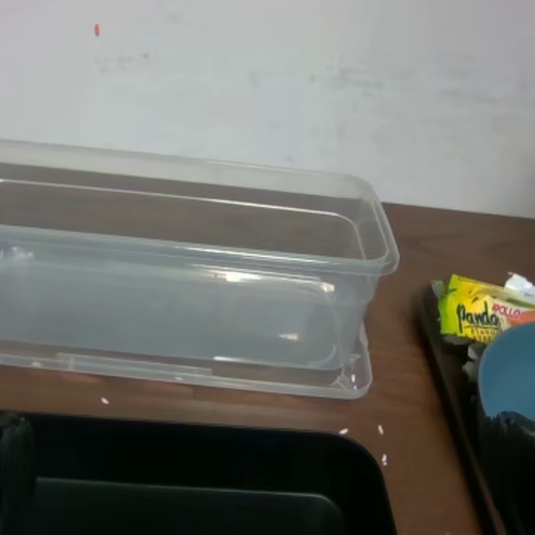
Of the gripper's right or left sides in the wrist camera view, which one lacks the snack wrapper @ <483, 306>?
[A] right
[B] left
[B]
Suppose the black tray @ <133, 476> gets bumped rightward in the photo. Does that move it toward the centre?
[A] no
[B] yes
[B]
